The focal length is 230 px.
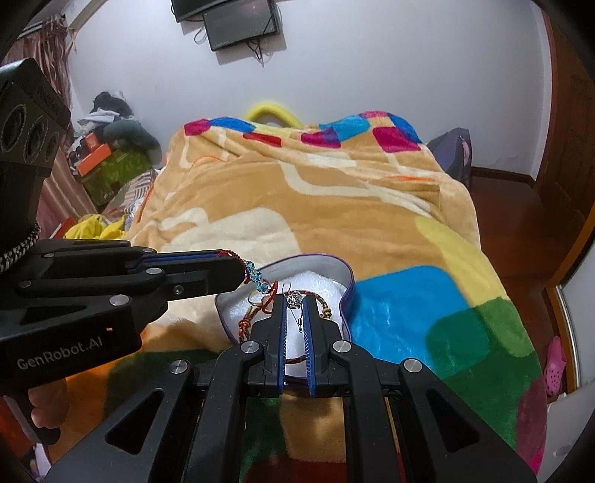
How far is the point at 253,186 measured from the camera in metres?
0.297

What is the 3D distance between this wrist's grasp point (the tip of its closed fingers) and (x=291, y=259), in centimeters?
5.8

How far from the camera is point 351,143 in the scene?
565mm

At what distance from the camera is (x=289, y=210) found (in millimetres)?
268

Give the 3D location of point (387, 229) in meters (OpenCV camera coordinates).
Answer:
(0.101, -0.017, 0.222)

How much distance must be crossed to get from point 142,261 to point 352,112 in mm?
1371

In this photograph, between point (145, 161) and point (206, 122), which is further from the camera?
point (145, 161)

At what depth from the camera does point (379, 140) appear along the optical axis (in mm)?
522

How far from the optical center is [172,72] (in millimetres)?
1038

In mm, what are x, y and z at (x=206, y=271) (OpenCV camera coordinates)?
(-40, 12, 104)

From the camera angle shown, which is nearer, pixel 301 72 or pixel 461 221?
pixel 461 221

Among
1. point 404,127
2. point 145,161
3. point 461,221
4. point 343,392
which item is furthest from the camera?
point 145,161

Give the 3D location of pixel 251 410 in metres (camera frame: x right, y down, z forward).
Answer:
(-0.024, 0.105, 0.118)

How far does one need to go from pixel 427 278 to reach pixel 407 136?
0.491 m

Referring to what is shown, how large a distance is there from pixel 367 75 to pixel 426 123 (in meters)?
0.458

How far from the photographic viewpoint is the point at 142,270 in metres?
0.092

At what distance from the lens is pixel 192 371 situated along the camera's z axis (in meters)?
0.065

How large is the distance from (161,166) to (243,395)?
1.979 meters

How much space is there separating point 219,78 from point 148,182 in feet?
2.557

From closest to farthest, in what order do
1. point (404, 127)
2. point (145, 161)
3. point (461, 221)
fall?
1. point (461, 221)
2. point (404, 127)
3. point (145, 161)

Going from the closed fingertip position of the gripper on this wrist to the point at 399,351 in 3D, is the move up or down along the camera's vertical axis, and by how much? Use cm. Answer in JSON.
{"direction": "down", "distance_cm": 3.5}

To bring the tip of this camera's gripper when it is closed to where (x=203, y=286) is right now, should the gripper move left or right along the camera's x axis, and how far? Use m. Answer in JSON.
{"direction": "left", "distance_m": 0.041}

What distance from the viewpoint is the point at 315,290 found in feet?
0.544

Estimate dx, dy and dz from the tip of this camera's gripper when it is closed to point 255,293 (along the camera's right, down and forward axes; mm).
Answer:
(-27, 0, 40)

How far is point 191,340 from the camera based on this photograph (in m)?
0.163

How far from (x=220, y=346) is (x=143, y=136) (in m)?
1.784

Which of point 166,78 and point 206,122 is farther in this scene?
point 166,78
